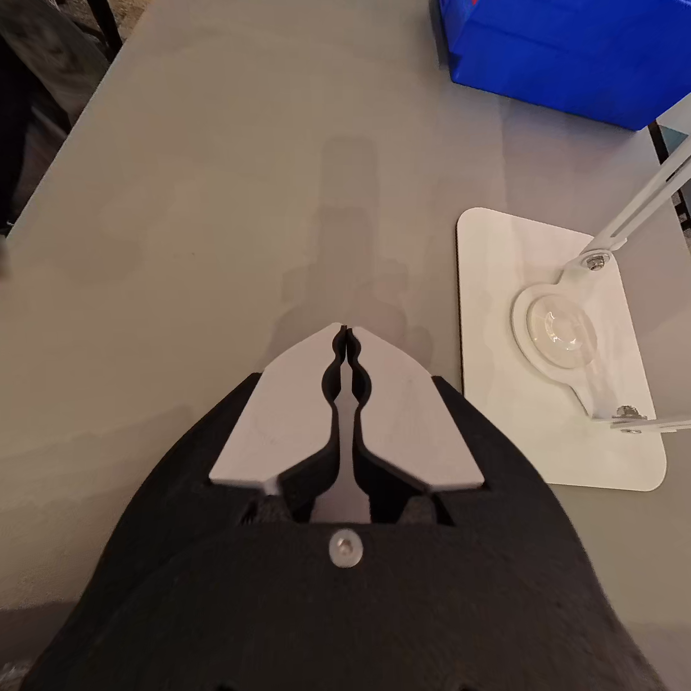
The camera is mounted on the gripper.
What's the distance from my viewpoint to the point at (154, 494) in centimetres? Round it. Just the number.
Answer: 6
how far apart the point at (229, 337) and the point at (241, 348)
I need it in centimetres. Round it. Just the number.
Answer: 1
For the point at (572, 278) and the point at (531, 184), which is farther from the camera?
Answer: point at (531, 184)
